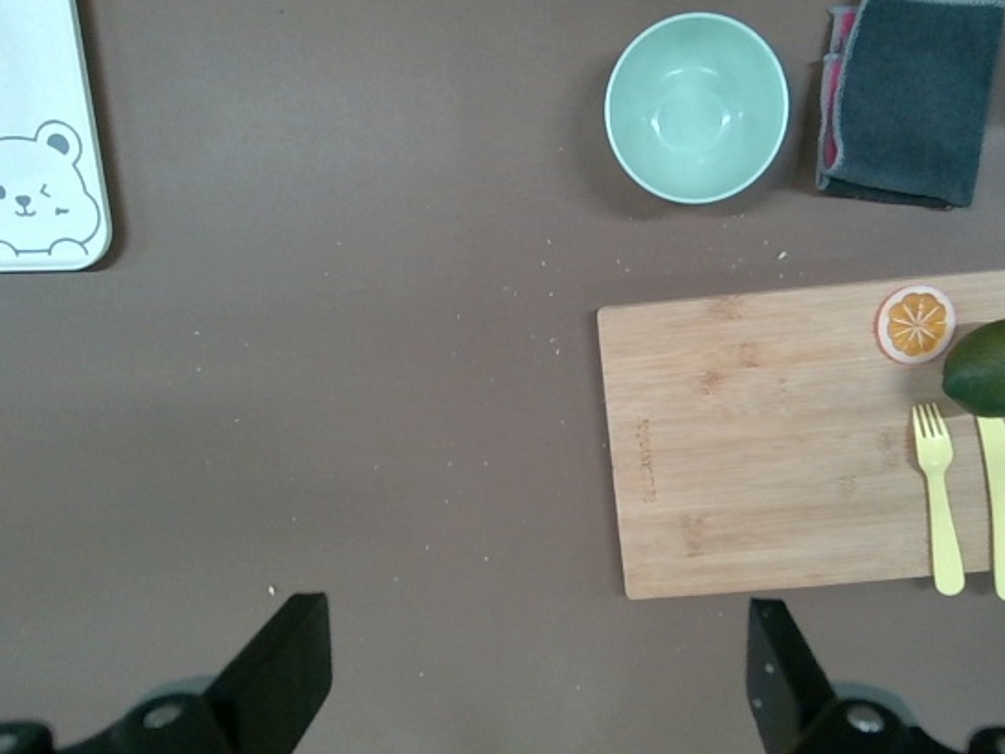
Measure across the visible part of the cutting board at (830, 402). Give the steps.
Real size ≈ 23.7 cm
Endpoints: (820, 287), (846, 582)
Size in pixels = sqrt((846 - 820)^2 + (582 - 287)^2) = 296 px
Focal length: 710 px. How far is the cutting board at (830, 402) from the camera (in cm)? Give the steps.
Depth = focal length * real size / size in pixels = 710 * 23.7 / 296 = 56.8 cm
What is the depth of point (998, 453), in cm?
53.6
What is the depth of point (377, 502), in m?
0.585
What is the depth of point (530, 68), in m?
0.516
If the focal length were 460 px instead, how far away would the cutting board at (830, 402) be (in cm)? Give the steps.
Depth = focal length * real size / size in pixels = 460 * 23.7 / 296 = 36.8 cm
